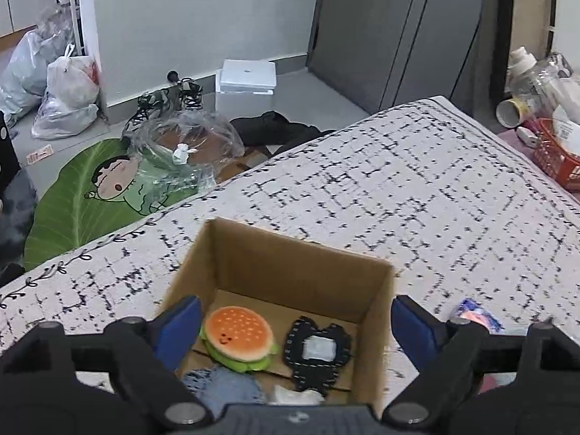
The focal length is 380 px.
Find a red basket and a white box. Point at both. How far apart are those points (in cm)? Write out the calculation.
Red basket: at (572, 173), depth: about 52.7 cm
White box: at (245, 85), depth: about 121.8 cm
Difference in the image plane: about 73.4 cm
Depth difference = 121.8 - 52.7 = 69.1 cm
Distance = sqrt(difference in the image plane^2 + depth difference^2) = sqrt(73.4^2 + 69.1^2) = 100.8 cm
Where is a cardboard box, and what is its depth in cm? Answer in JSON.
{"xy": [285, 279], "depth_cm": 32.1}
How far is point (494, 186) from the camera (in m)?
0.500
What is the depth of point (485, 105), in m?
0.717
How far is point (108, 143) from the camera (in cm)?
112.1
